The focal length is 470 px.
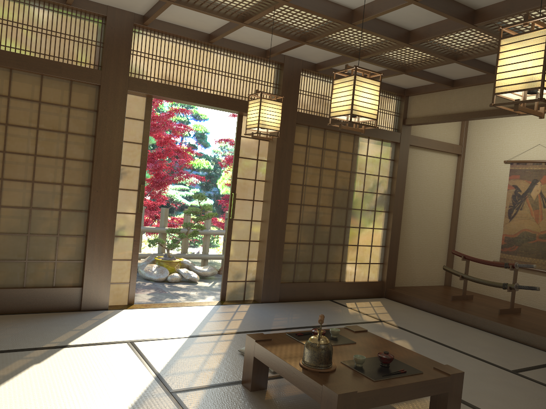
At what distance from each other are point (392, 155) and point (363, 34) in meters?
2.54

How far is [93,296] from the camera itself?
470 cm

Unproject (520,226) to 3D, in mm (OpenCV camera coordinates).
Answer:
(3449, 309, 6600)

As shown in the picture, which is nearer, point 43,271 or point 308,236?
point 43,271

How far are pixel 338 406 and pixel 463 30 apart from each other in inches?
131

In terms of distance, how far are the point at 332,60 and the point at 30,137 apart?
3.38 m

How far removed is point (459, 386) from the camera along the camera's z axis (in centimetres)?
290

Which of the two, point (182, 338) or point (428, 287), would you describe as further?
point (428, 287)

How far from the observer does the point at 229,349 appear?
3951mm

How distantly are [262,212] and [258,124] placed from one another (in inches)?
82.3

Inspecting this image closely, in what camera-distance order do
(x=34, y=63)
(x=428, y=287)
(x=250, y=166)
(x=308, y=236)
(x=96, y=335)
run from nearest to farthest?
(x=96, y=335) → (x=34, y=63) → (x=250, y=166) → (x=308, y=236) → (x=428, y=287)

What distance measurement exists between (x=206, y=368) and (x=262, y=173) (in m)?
2.85

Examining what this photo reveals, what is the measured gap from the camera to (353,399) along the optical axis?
2454mm

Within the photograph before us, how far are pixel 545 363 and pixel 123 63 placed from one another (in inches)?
195

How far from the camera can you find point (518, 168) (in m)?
6.68

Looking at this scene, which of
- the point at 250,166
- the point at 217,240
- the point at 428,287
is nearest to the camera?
the point at 250,166

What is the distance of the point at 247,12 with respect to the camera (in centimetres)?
438

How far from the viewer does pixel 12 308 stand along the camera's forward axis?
4.38 meters

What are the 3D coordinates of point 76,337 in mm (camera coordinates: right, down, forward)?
(-1606, 1091, 3864)

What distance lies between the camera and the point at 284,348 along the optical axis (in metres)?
3.06

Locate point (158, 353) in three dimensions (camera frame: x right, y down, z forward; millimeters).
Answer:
(-895, 1165, 3685)

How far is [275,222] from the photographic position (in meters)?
5.74

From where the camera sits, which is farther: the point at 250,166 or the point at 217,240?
the point at 217,240
